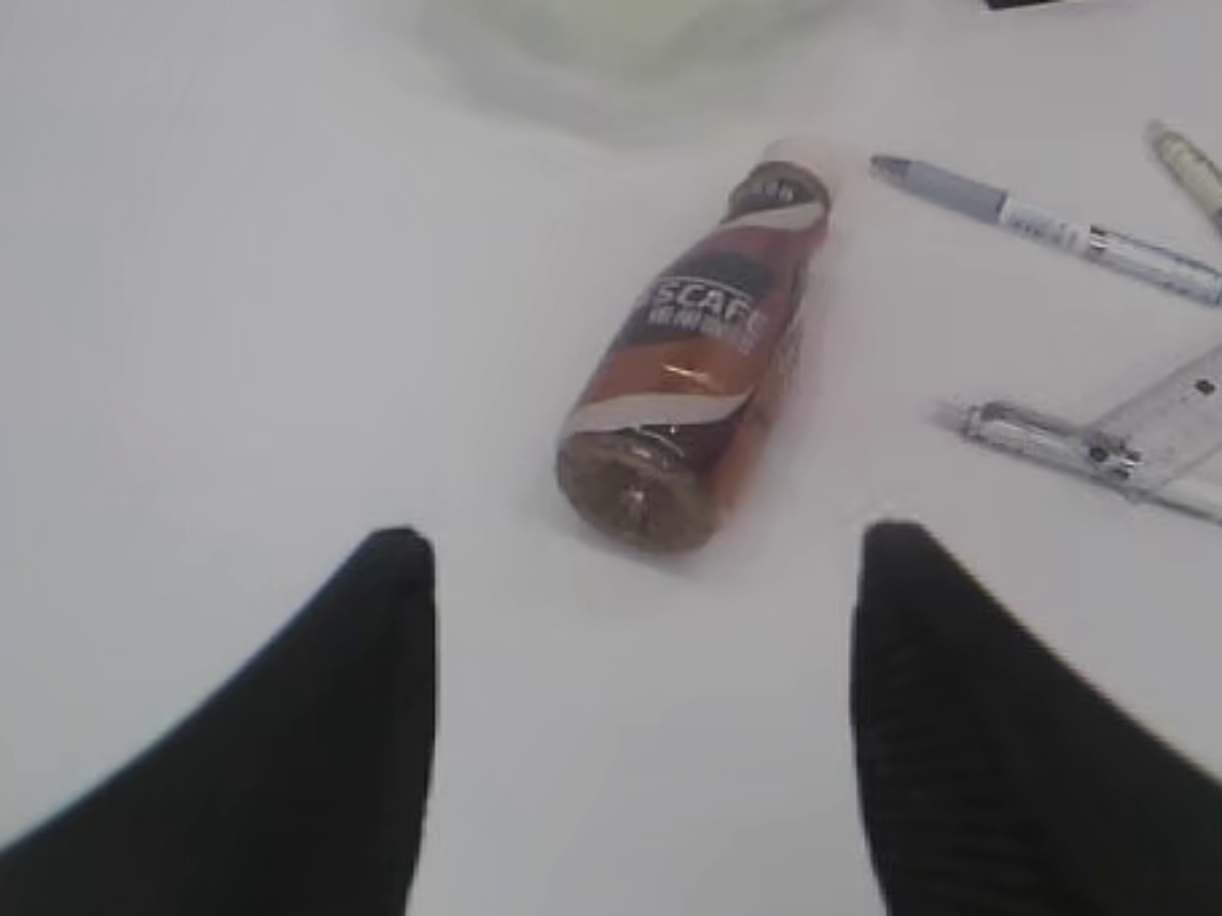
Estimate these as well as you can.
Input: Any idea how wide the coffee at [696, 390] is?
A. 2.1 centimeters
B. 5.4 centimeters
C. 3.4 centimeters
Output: B.
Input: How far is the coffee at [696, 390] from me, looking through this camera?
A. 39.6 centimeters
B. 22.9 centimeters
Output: A.
